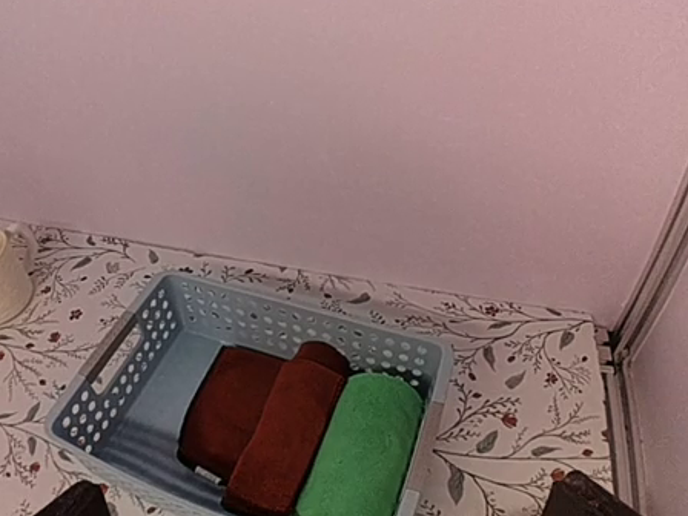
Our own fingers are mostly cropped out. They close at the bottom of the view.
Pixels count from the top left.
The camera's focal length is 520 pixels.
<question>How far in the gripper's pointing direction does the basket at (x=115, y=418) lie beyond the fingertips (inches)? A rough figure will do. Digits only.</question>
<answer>11</answer>
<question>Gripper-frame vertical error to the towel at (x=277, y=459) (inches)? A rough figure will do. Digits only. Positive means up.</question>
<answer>-9</answer>
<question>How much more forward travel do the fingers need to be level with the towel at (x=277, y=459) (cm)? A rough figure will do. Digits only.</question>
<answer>21</answer>
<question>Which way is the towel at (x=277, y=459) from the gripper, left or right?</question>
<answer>left</answer>
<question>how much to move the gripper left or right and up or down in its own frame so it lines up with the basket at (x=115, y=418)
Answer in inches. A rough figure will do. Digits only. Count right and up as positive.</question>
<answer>-8, -10</answer>
